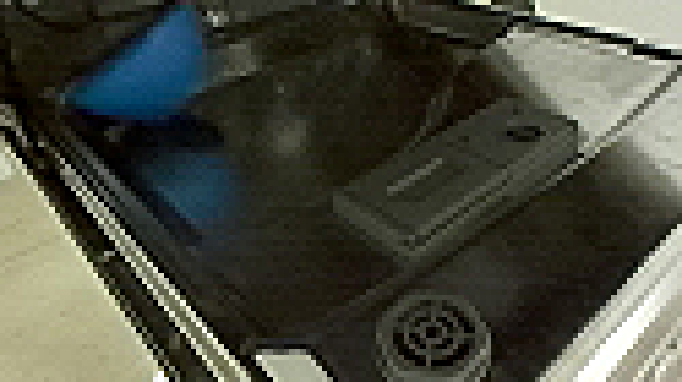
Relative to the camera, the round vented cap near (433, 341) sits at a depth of 204 millimeters.
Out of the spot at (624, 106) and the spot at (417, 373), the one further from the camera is the spot at (624, 106).
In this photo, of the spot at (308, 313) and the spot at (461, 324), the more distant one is the spot at (308, 313).
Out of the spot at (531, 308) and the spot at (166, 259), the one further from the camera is the spot at (166, 259).
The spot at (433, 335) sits 207 millimeters from the camera.
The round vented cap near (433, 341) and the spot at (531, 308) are 57 millimeters apart.
